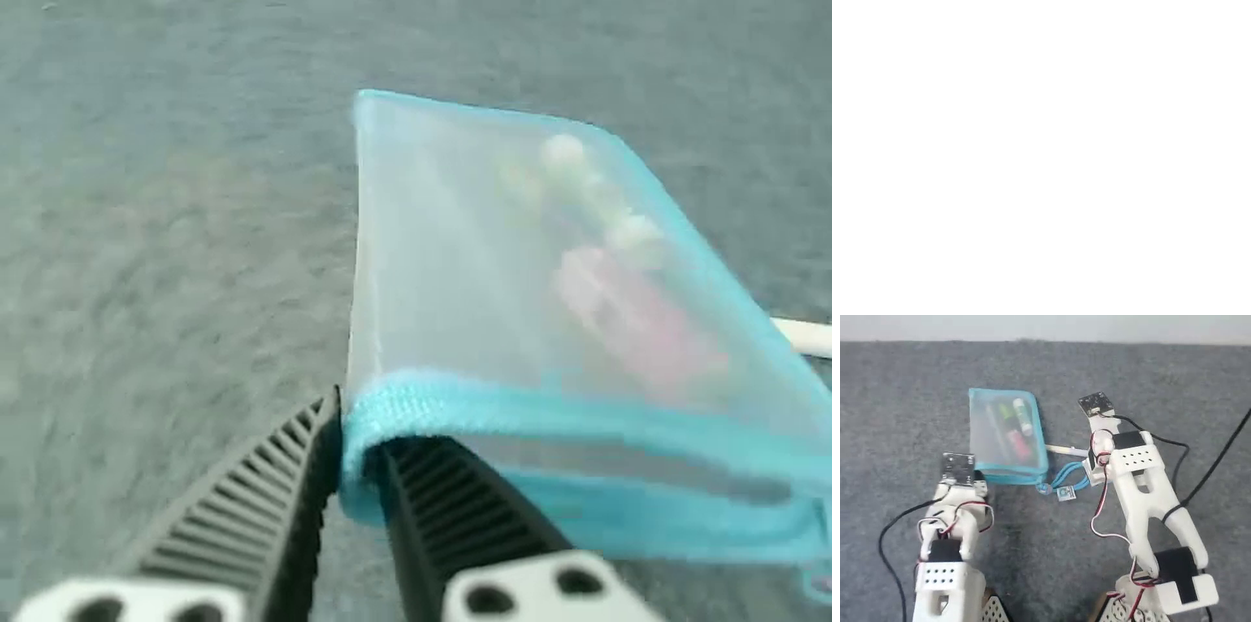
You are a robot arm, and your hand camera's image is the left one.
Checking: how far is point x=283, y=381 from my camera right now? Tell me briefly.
The depth of point x=283, y=381 is 20.9 cm.
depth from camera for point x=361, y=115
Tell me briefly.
The camera depth at point x=361, y=115 is 26.9 cm.
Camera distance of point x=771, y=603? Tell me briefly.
The camera is separated from point x=771, y=603 by 16.4 cm.
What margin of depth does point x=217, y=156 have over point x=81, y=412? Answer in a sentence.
Relative to the camera, point x=217, y=156 is deeper than point x=81, y=412 by 7.1 cm.
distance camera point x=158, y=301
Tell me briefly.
Point x=158, y=301 is at a depth of 23.1 cm.
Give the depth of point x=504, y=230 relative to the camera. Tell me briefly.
The z-distance from the camera to point x=504, y=230 is 22.1 cm.
